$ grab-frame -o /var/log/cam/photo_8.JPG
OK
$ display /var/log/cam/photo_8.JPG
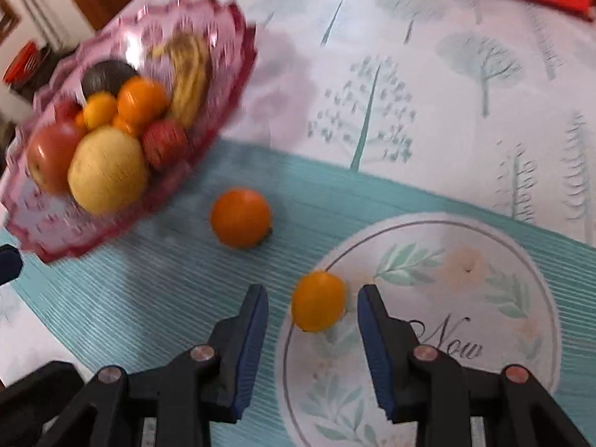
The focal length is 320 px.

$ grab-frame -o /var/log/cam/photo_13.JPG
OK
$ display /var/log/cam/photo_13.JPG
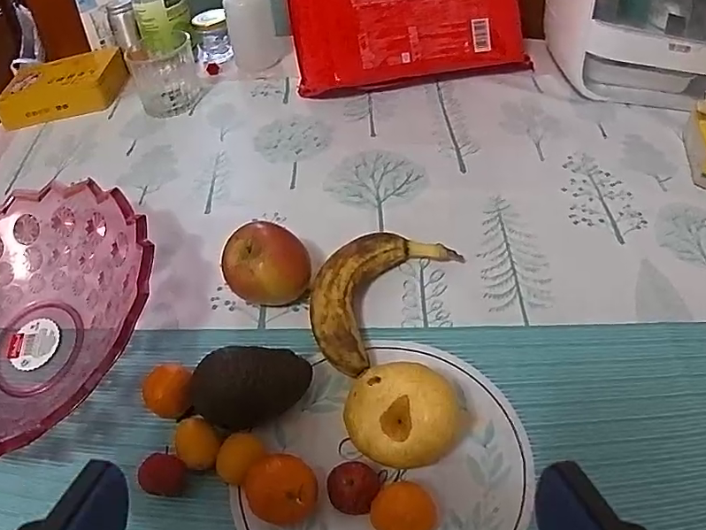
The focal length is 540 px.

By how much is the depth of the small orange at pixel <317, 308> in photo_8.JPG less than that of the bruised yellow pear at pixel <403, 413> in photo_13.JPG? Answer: 15.1 centimeters
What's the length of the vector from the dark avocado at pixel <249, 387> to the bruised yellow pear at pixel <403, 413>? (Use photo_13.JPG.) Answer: ~10.1 centimeters
